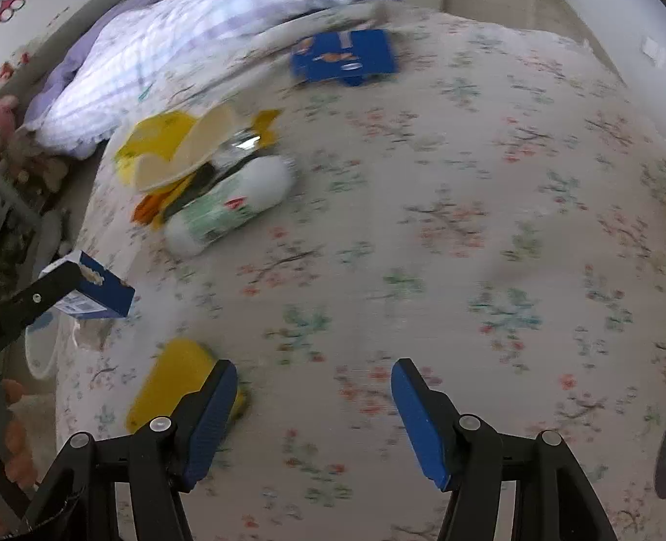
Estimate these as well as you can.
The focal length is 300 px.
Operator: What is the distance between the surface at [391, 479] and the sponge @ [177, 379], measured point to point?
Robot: They're about 5.5 inches apart.
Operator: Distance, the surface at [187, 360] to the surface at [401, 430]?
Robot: ~5.2 inches
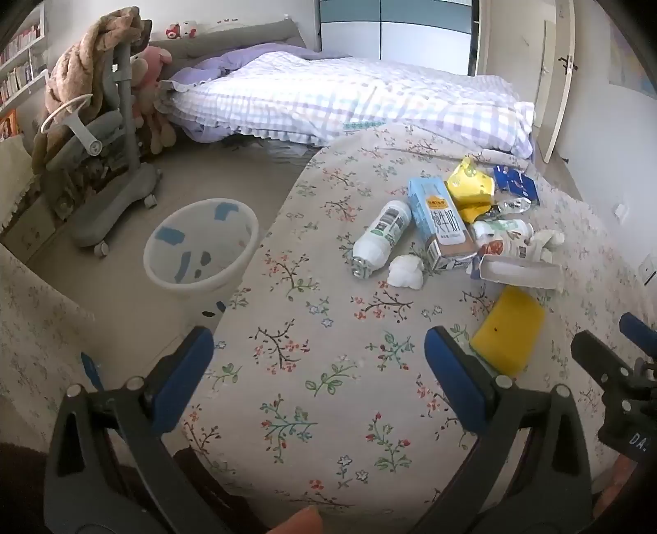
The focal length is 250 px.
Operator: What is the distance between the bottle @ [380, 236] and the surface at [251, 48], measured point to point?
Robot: They're about 67.5 inches apart.
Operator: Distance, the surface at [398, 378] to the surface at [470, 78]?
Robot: ~73.5 inches
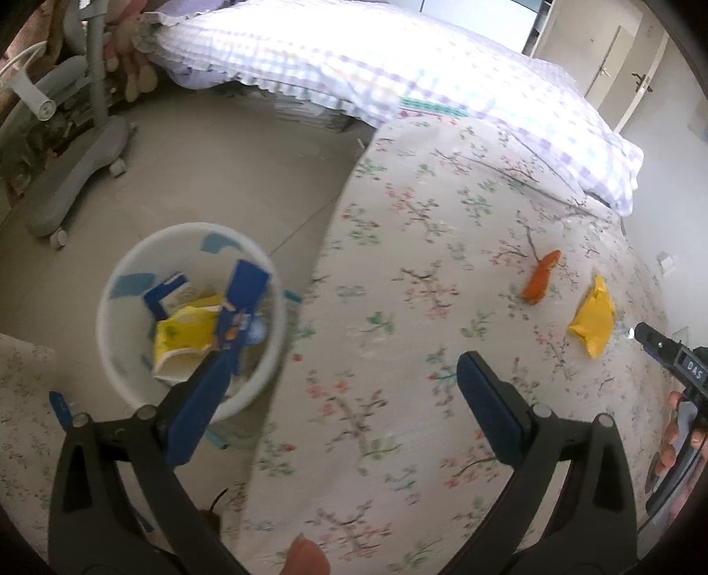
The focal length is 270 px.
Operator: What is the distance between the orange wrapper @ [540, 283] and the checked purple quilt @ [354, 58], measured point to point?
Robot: They're about 19.2 inches apart.
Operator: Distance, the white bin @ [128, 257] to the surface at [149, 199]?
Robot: ~22.8 inches
